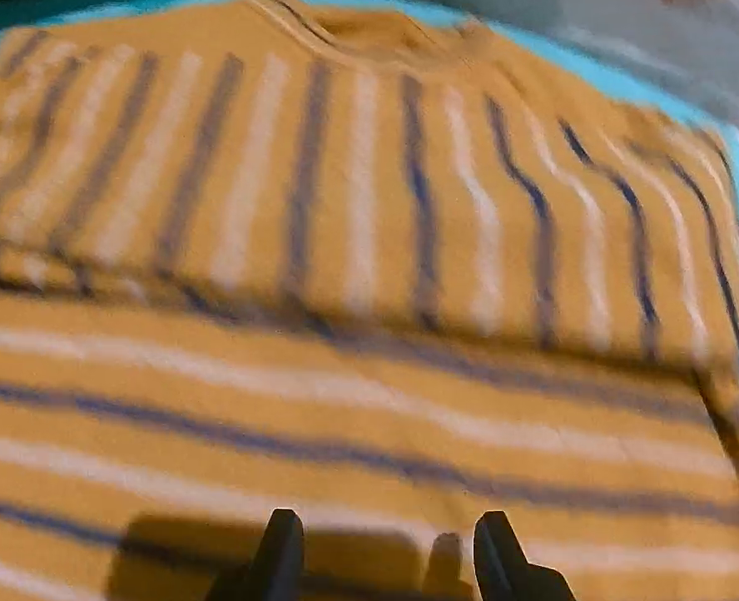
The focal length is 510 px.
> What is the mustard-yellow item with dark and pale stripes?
A striped shirt
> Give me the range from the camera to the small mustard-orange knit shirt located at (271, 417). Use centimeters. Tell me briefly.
16.0 centimeters.
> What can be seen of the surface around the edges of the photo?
A bright turquoise surface shows along the top, with a plain grey area beyond it.
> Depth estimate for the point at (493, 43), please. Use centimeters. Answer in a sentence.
It's 26.8 centimeters away.
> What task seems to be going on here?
A gripper seems to be folding or arranging a piece of clothing.
